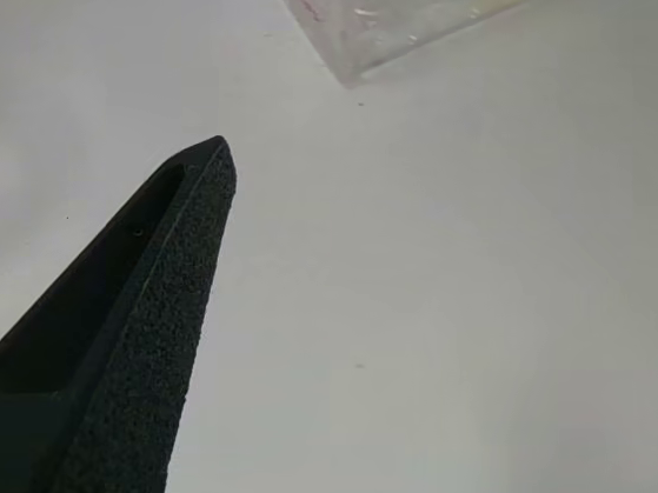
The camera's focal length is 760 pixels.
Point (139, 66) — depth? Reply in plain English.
Relative to the camera, point (139, 66) sits at a depth of 0.354 metres.
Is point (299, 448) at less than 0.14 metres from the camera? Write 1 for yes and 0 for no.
0
